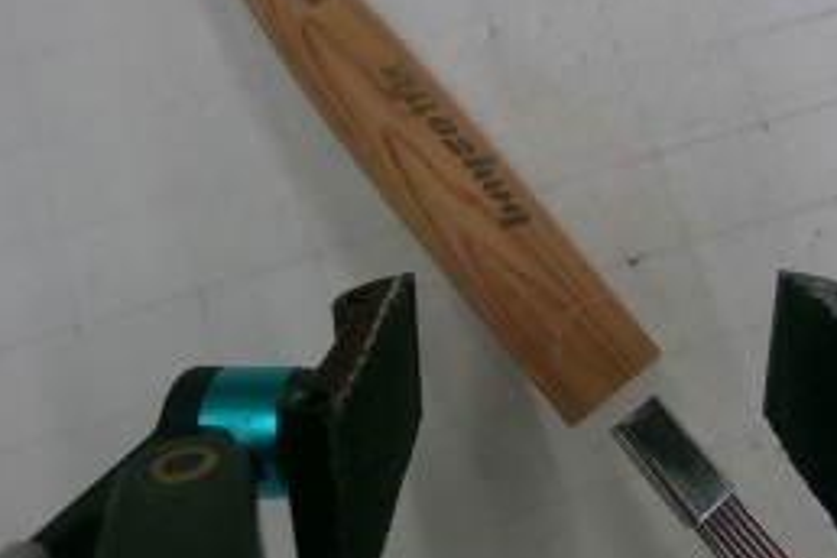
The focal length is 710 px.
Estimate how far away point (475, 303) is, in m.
0.12
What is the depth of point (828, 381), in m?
0.09
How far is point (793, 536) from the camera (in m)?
0.13
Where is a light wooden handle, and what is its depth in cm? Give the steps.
Position in the image: (462, 154)
Edge pixels: (380, 191), (468, 119)
Size in the image = √((468 − 380)² + (191 − 119)²) = 114 px
Real size ≈ 2.0 cm
Distance = focal length × real size / size in the image = 710 × 2.0 / 114 = 12.5 cm
